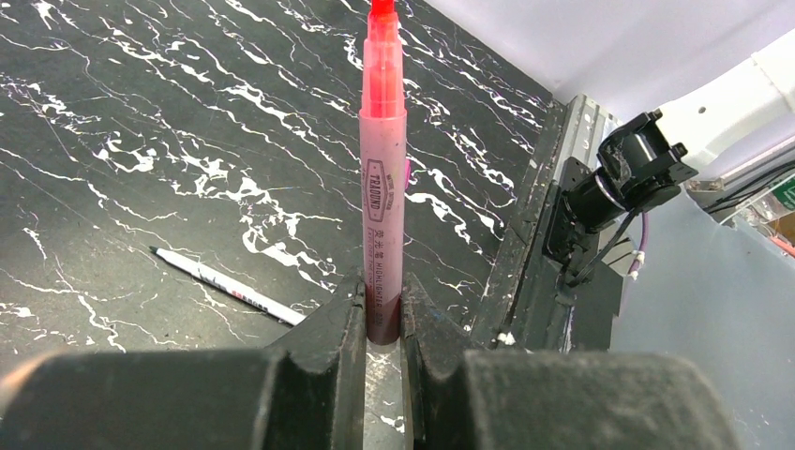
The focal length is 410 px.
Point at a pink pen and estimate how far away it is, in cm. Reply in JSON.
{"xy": [382, 114], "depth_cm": 8.9}
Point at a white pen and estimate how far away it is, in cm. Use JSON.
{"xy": [197, 269], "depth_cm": 29.8}
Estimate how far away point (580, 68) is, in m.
0.673
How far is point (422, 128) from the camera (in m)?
0.495
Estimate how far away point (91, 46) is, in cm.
36.4
